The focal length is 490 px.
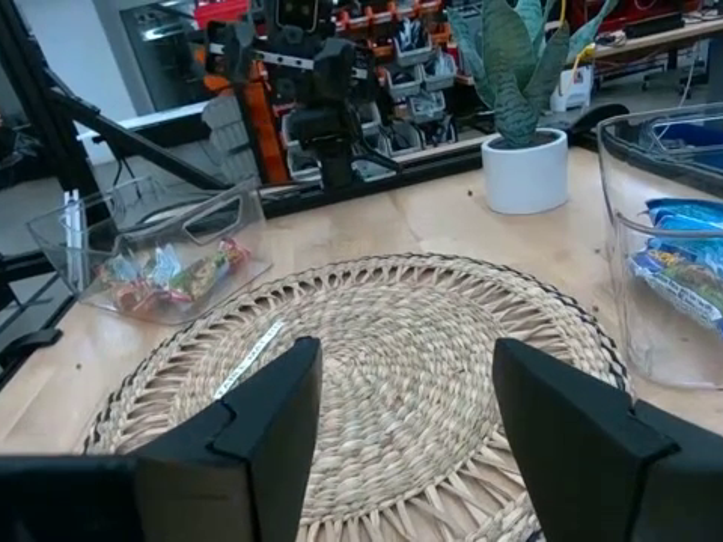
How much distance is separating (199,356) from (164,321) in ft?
0.334

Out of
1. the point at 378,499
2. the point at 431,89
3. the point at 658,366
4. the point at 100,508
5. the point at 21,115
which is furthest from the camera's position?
the point at 431,89

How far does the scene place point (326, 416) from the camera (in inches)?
12.44

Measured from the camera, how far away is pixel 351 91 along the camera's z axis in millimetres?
538

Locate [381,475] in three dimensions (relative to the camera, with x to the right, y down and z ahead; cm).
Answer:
(1.1, 11.3, 26.8)

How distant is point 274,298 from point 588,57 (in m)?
2.199

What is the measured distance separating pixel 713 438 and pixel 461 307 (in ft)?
1.106

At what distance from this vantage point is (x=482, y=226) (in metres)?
0.540

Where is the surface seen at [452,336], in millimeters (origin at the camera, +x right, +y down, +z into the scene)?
(69, 49, 366)

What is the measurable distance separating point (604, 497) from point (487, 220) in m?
0.509

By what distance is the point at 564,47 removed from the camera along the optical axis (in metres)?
0.477

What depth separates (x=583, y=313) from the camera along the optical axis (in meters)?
0.360

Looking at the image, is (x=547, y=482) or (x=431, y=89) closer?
(x=547, y=482)

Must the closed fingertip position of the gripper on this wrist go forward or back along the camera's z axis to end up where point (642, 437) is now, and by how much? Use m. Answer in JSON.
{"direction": "back", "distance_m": 0.047}

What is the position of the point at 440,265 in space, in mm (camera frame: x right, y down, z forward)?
(76, -5, 465)

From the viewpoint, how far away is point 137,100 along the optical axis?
448.2cm

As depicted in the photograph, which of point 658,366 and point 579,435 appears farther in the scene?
point 658,366

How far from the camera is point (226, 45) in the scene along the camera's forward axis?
0.504 meters

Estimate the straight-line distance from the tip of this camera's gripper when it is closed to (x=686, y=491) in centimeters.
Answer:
6.2

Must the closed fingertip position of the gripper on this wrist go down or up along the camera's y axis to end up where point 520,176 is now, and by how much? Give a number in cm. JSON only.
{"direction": "up", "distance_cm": 12.1}

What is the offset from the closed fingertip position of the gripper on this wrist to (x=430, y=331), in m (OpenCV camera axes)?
(0.042, 0.028, 0.266)

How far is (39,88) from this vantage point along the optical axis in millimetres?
612

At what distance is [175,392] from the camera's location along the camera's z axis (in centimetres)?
37.4

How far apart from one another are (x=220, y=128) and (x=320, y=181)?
2076 millimetres

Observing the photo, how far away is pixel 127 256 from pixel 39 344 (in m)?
0.135

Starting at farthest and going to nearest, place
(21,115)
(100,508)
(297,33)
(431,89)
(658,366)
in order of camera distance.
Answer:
(431,89) → (21,115) → (297,33) → (658,366) → (100,508)

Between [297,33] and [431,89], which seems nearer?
[297,33]
